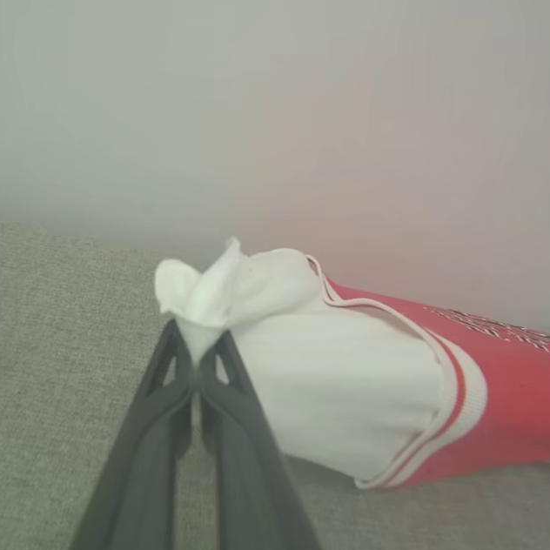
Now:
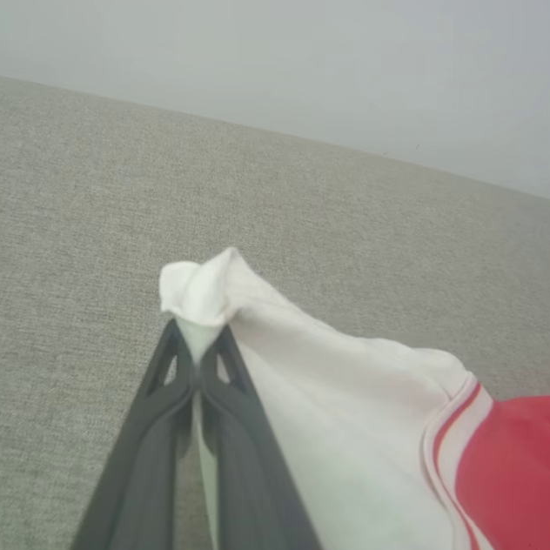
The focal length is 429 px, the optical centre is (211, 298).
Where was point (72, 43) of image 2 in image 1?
[110, 153]
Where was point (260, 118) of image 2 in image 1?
[352, 261]
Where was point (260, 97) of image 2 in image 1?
[356, 237]
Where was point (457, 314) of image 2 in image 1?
out of view
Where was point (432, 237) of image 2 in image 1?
out of view
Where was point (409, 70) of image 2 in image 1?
out of view
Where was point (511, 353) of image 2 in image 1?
out of view
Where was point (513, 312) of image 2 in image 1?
out of view
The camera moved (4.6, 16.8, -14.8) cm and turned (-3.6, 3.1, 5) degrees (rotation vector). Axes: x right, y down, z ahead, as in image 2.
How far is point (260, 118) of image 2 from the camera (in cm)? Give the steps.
Same point in image 1: (352, 261)
Lens distortion: small
Without the rotation = (352, 261) rotated by (3.6, -3.1, -5) degrees = (323, 223)
Disparity in y = 223 - 118 = 105 px
Pixels from centre = 223 - 298 = -75 px
Depth = (focal length · move down - pixels from centre · move ahead) / disparity = (429 · 16.8 - (-75) · (-14.8)) / 105 = (7207.2 - 1110) / 105 = 6097.2 / 105 = 58.1 cm
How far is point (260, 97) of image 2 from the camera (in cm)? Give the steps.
Same point in image 1: (356, 237)
Lens distortion: small
Without the rotation = (356, 237) rotated by (3.6, -3.1, -5) degrees = (325, 199)
Disparity in y = 199 - 97 = 102 px
Pixels from centre = 199 - 298 = -99 px
Depth = (focal length · move down - pixels from centre · move ahead) / disparity = (429 · 16.8 - (-99) · (-14.8)) / 102 = (7207.2 - 1465.2) / 102 = 5742 / 102 = 56.3 cm
